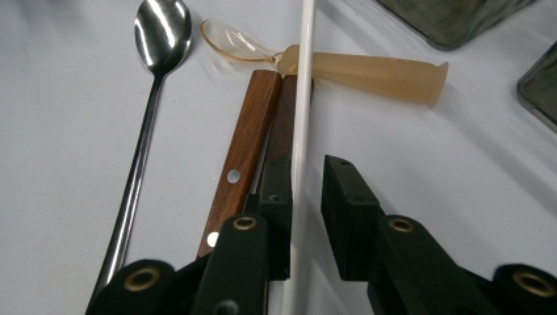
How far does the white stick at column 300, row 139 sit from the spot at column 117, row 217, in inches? 4 in
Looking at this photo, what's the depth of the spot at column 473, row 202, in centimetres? 12 cm
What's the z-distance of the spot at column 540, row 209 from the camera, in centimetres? 11 cm
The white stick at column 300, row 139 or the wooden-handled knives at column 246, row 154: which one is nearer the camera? the white stick
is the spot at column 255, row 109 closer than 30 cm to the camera yep
